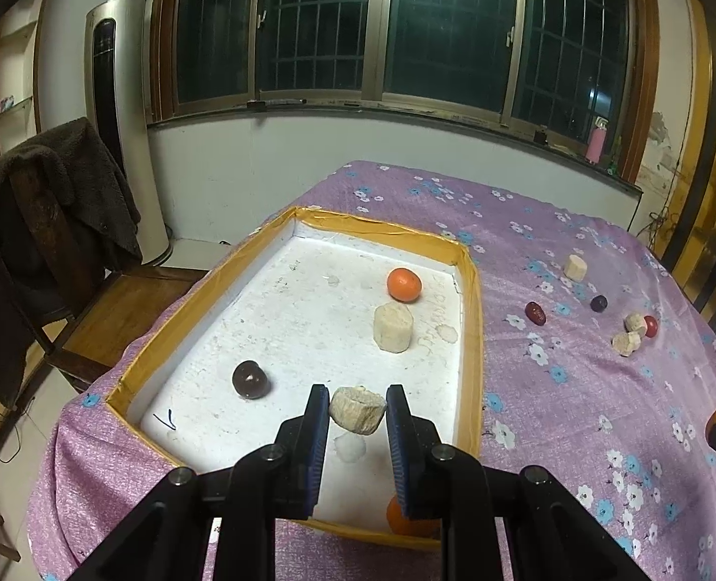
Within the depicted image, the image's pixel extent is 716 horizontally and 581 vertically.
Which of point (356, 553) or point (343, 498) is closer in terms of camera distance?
point (356, 553)

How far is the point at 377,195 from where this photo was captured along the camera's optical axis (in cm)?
54.0

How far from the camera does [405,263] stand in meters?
0.356

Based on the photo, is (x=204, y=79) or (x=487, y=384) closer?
(x=487, y=384)

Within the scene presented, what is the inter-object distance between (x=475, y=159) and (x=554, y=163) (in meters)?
0.356

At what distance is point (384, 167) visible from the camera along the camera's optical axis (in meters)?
0.647

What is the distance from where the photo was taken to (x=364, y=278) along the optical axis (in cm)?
32.5

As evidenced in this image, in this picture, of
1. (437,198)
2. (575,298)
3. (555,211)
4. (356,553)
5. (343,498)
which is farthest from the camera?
(555,211)

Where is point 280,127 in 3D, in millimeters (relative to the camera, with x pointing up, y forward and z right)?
(768, 1277, -357)

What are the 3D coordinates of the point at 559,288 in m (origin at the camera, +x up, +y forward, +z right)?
(0.007, 0.352, 0.269)

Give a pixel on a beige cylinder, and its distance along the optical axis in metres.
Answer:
(393, 327), 0.233 metres

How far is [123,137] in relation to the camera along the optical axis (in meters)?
1.080

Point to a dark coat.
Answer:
(93, 175)

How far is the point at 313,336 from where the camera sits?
0.254 meters

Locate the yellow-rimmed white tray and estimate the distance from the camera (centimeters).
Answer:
(473, 336), 23.7 centimeters

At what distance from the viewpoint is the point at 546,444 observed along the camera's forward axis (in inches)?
7.22

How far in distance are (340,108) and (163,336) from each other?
128.2 centimetres

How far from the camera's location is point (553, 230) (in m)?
0.515

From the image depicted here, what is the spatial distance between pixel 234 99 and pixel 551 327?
1.679m

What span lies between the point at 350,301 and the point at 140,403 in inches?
8.06

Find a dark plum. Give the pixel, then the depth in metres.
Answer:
[250,379], 0.193 metres
